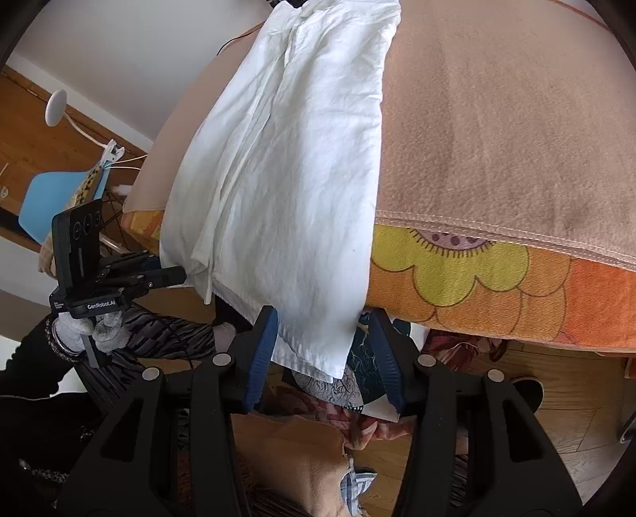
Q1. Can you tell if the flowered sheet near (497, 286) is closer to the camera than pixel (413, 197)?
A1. Yes

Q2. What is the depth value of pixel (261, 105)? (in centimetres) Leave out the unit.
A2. 19.0

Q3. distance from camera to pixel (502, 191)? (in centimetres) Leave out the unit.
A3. 9.2

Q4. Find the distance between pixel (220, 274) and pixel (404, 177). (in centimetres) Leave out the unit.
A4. 14.3

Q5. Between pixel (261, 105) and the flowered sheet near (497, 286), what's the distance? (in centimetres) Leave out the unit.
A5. 22.4

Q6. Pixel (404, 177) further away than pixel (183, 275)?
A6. No

